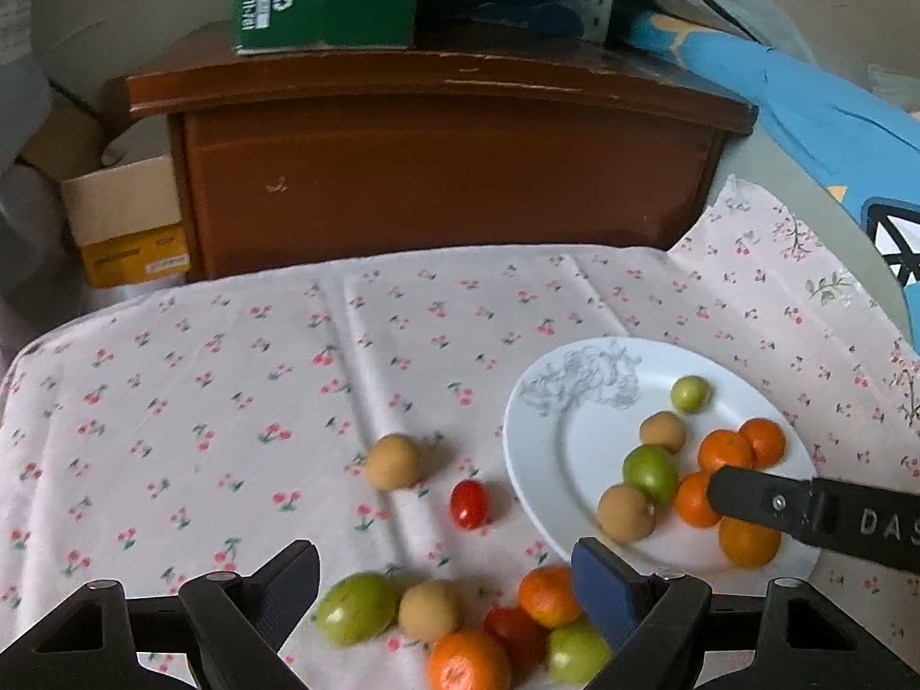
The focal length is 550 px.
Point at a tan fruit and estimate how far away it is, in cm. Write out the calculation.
Location: (393, 461)
Edge pixels: (364, 464), (421, 461)
Size in the image = √((421 − 364)² + (464 − 461)²) = 57 px
Actual size ≈ 2.8 cm
Distance = focal length × actual size ÷ size in the image = 550 × 2.8 ÷ 57 = 27.0 cm
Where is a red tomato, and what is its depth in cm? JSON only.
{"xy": [470, 503], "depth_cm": 25.5}
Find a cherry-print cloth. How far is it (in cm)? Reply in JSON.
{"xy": [213, 410], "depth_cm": 29.4}
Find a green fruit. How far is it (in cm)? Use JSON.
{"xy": [358, 606], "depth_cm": 20.6}
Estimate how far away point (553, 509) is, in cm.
25.6
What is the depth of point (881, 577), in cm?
24.8
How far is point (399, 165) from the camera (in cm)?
35.7
